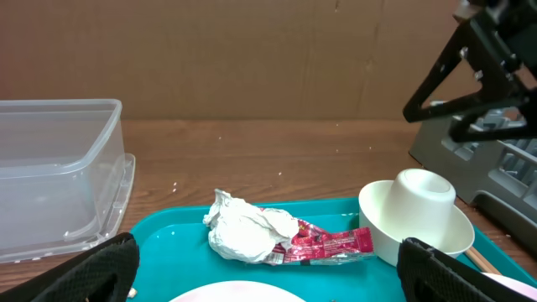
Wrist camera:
Input: How far should I advance the hand so its fingertips are level with the red-and-white wrapper in inches?
Output: 5.4
Input: Tell me the sideways offset of the white bowl at pixel [459, 235] relative to the end effector. In inches, please. Use signs: + is left.
Output: -8.0
Input: Fingertips: closer than 29in to the grey dish rack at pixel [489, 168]?
Output: Yes.
